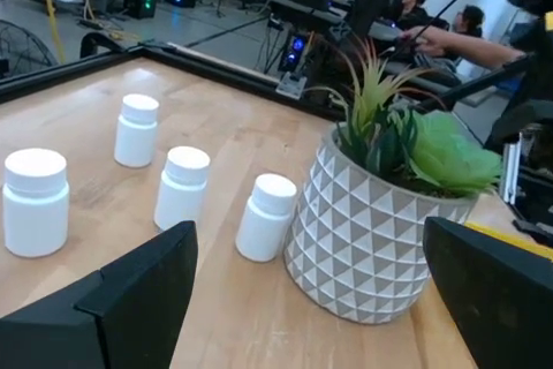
The actual length of the bottle at [36, 190] is close to 3 inches.
As far as I can tell, the white faceted pot is 11 inches from the camera.
